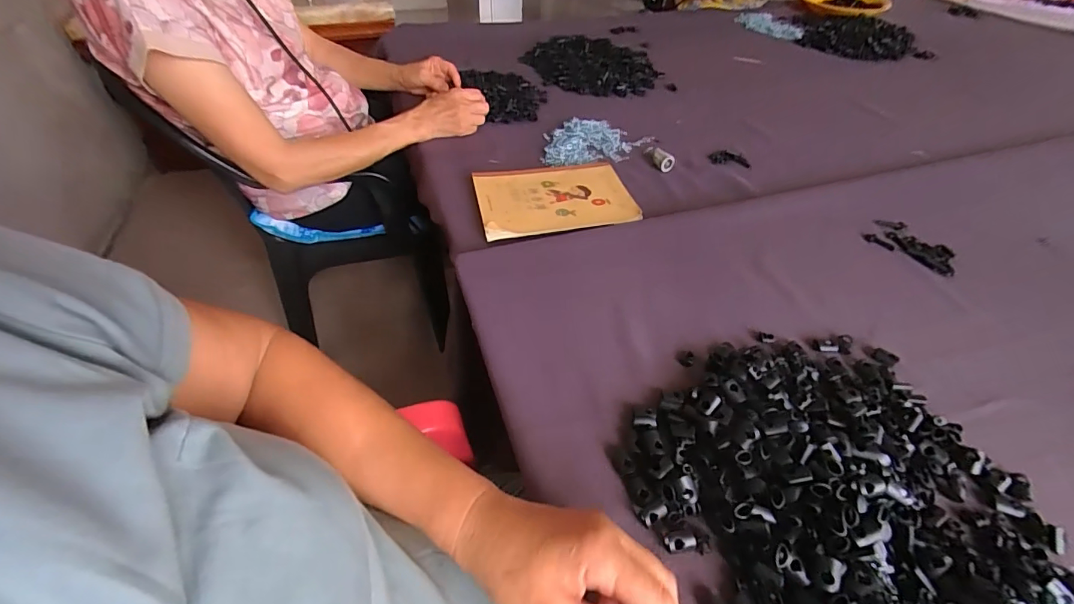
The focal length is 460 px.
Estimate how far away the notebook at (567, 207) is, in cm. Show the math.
Edge pixels: (478, 208), (625, 186)
Actual span ≈ 20.8 cm
Span in the image = √((625 − 478)² + (208 − 186)²) = 149 px
Depth = focal length × actual span ÷ span in the image = 460 × 20.8 ÷ 149 = 64.2 cm
